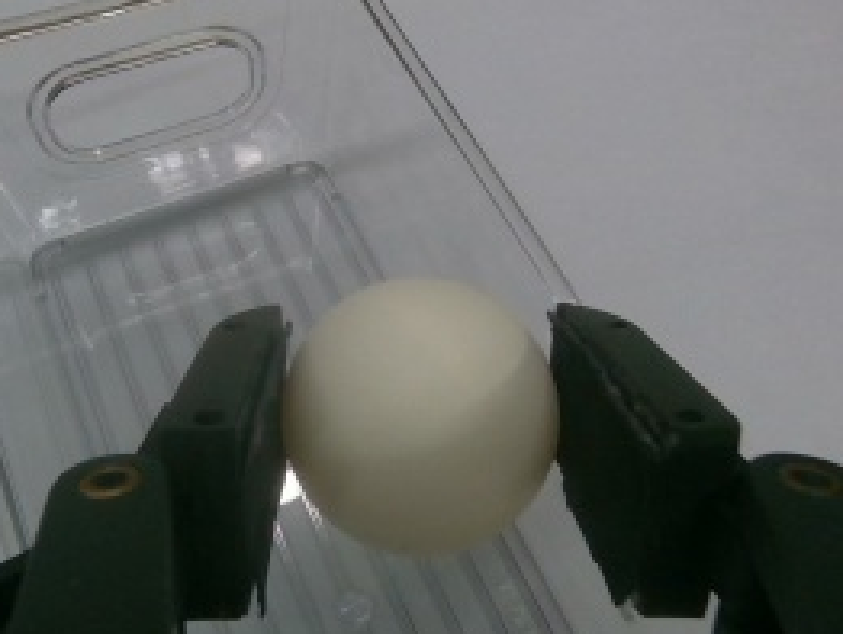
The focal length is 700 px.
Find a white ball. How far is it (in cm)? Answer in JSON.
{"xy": [419, 387], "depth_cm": 8.4}
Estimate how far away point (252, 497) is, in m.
0.077
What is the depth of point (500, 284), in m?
0.209
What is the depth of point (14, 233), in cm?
19.5
